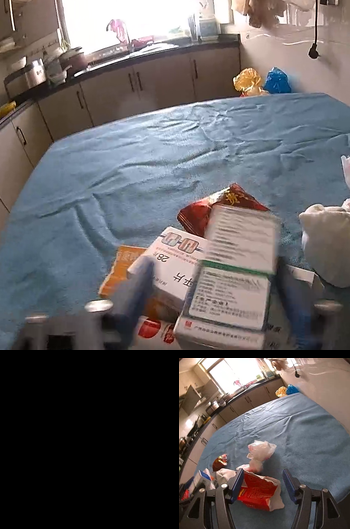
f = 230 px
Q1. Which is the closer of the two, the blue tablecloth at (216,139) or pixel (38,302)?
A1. pixel (38,302)

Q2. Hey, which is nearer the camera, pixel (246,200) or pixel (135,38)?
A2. pixel (246,200)

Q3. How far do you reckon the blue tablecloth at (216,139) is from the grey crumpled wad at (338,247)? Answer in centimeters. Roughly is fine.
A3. 25

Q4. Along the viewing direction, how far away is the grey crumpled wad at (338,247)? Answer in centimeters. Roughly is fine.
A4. 12

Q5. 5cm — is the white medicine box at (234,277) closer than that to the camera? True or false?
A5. false

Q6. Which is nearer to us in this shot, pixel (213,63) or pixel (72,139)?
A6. pixel (72,139)

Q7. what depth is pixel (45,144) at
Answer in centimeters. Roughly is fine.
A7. 143

